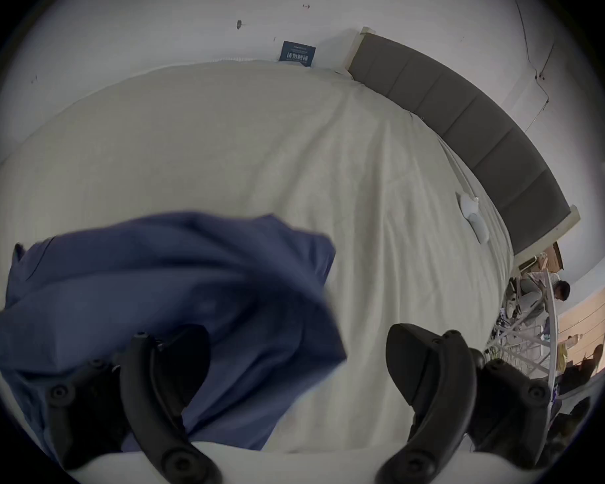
<question>From this vantage point, how far off is the point at (256, 311) (cm)?</question>
<answer>13.8 centimeters.</answer>
<question>From this vantage point, how far off is the point at (185, 196) (cm)?</question>
<answer>15.8 centimeters.</answer>
<question>From this vantage point, how far off is the point at (301, 186) (cm)?</question>
<answer>20.9 centimeters.</answer>
